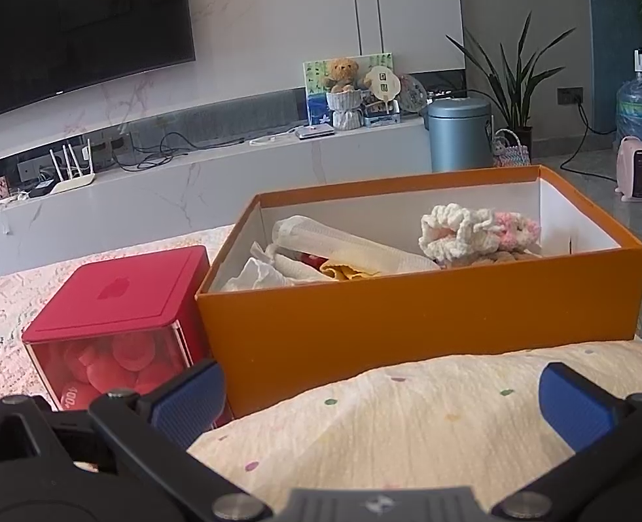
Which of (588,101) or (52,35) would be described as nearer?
(52,35)

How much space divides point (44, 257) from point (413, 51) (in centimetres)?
176.2

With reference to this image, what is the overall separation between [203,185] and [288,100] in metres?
0.512

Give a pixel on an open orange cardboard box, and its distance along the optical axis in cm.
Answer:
(425,318), 27.7 cm

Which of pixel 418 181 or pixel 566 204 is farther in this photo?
pixel 418 181

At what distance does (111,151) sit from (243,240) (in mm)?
1763

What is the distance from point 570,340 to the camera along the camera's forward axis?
10.97 inches

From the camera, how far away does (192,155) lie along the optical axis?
185.0cm

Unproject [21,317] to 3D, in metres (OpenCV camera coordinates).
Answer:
(-0.391, 0.074, 0.547)

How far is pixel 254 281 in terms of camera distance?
0.326 meters

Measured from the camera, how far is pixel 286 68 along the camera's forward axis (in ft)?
6.206

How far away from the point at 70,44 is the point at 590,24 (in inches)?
93.34

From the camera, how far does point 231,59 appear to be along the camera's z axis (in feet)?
6.043

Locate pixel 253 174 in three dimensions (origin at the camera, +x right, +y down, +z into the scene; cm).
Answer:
(-25.5, -31.9, 180.6)

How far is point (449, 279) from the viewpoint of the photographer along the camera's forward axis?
0.267 metres

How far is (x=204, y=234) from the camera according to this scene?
71.3 centimetres

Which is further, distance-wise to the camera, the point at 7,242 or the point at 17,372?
the point at 7,242

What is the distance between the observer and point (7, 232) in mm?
1716
